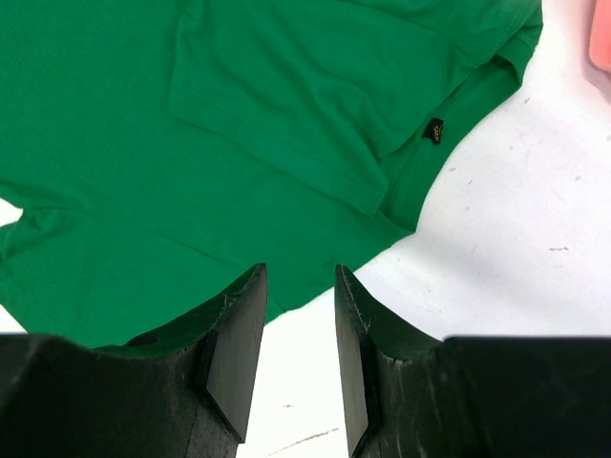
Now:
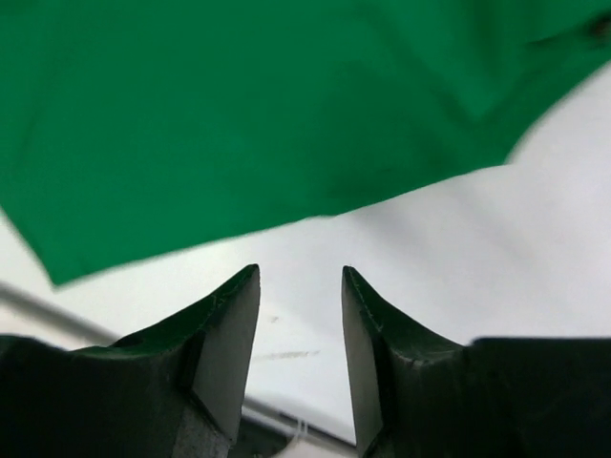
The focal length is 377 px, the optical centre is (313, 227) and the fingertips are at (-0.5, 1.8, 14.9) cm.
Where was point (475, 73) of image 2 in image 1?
[358, 184]
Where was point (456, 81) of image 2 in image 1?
[348, 193]
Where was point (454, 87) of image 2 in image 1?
[349, 197]
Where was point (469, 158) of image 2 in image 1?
[381, 241]
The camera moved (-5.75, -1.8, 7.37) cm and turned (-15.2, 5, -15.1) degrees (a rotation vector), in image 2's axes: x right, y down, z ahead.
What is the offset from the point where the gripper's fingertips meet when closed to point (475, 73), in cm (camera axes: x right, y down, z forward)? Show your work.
Match in image 1: (358, 184)
Lens distortion: small
Corrected for the turn = (358, 184) rotated by (15.2, -5, 15.1) degrees = (351, 89)
Shift in x = 351 − 475 = -124 px
Pixels from centre = 351 − 313 = 38 px
Depth = (focal length × move right − pixels from centre × move ahead) ÷ shift = (377 × (-5.75) − 38 × 7.37) ÷ (-124) = (-2167.75 − 280.06) ÷ (-124) = -2447.81 ÷ (-124) = 19.7 cm
Right of the camera = (x − centre x) × depth ÷ focal length = (475 − 313) × 19.7 ÷ 377 = 8.5 cm
Down from the camera = (y − centre y) × depth ÷ focal length = (73 − 227) × 19.7 ÷ 377 = -8.0 cm
Offset = (right, down, depth) − fingertips = (8.5, -8.0, 19.7) − (-0.5, 1.8, 14.9) = (9.0, -9.8, 4.8) cm
Is that point where the fingertips would close? no
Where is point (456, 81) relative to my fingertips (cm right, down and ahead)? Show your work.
Match in image 1: (348, 193)
Lens distortion: small
Corrected for the turn = (348, 193) rotated by (15.2, -5, 15.1) degrees = (338, 96)
Shift in x = 338 − 456 = -118 px
Pixels from centre = 338 − 313 = 25 px
Depth = (focal length × move right − pixels from centre × move ahead) ÷ shift = (377 × (-5.75) − 25 × 7.37) ÷ (-118) = (-2167.75 − 184.25) ÷ (-118) = -2352 ÷ (-118) = 19.9 cm
Right of the camera ≈ 7.7 cm
Down from the camera ≈ -7.8 cm
Offset = (right, down, depth) − fingertips = (7.7, -7.8, 19.9) − (-0.5, 1.8, 14.9) = (8.2, -9.6, 5.0) cm
Is that point where the fingertips would close? no
